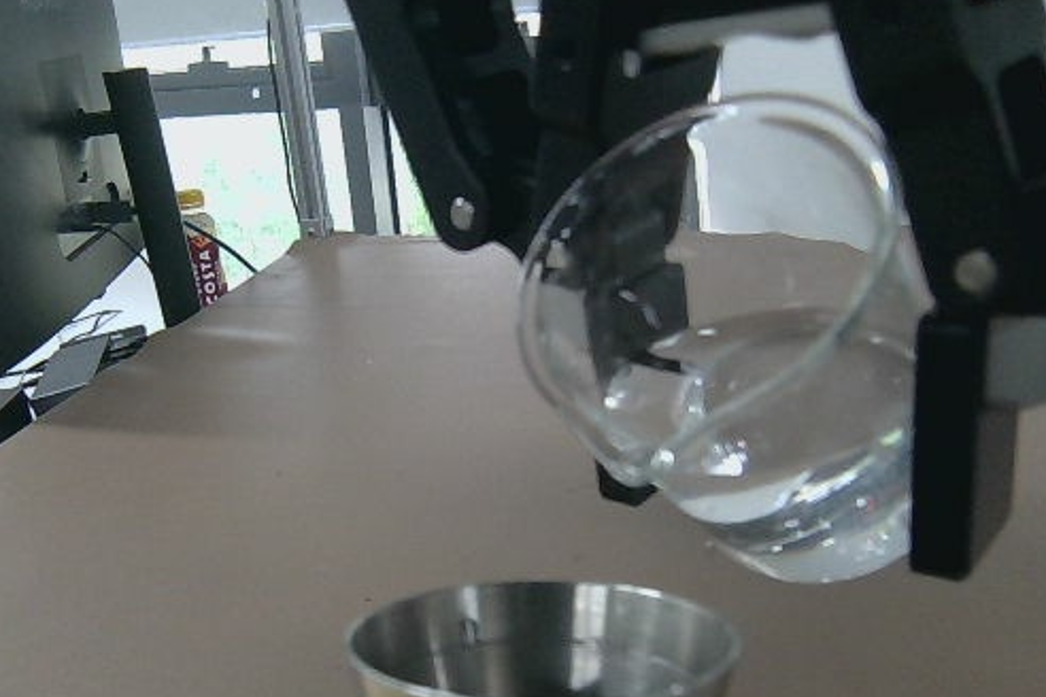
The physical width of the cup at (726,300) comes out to 5.0 cm.
